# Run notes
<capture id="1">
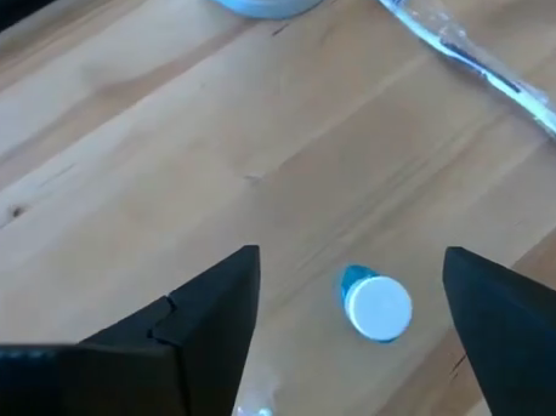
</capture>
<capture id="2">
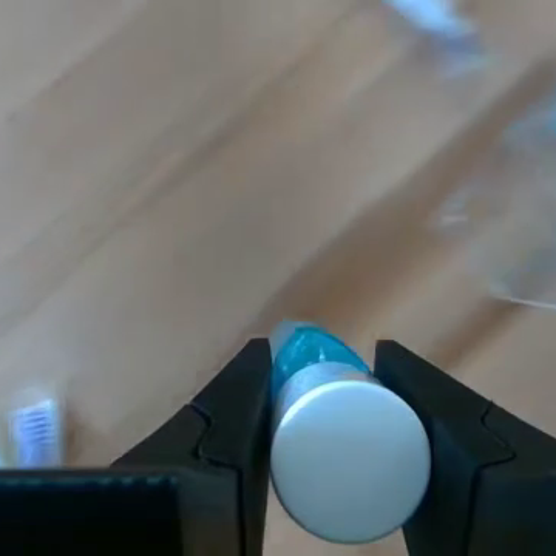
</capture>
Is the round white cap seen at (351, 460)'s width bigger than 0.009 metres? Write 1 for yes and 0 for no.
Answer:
1
